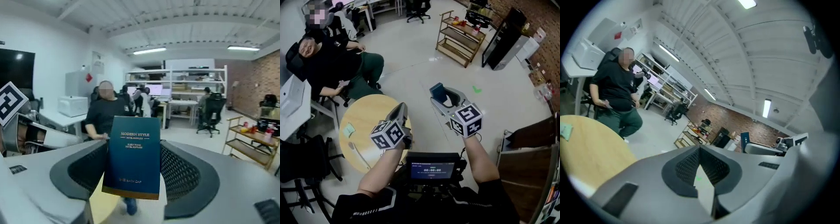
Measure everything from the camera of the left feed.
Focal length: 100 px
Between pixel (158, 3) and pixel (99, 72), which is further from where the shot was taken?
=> pixel (99, 72)
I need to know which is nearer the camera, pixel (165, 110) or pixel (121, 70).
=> pixel (165, 110)
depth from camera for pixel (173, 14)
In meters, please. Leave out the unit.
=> 2.05
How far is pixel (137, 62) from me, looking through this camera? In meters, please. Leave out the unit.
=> 5.50
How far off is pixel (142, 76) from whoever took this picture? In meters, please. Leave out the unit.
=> 5.29
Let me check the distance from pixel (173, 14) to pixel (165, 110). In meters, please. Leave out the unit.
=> 3.02
